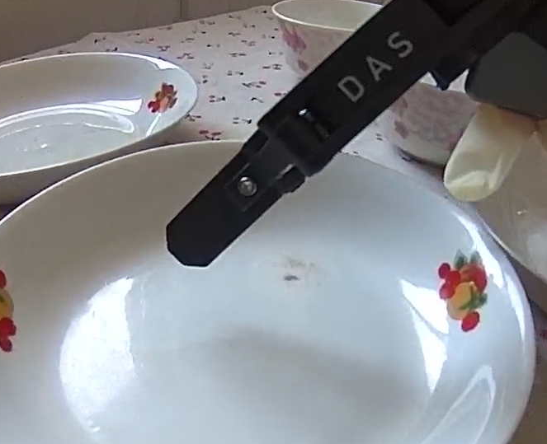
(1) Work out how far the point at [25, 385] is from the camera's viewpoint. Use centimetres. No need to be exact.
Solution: Approx. 16 cm.
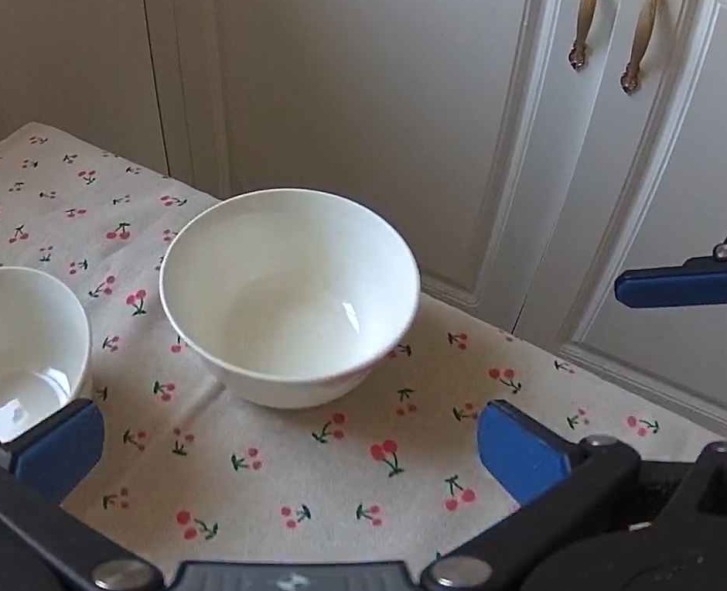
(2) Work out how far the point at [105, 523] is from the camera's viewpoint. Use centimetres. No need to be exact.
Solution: Approx. 21 cm.
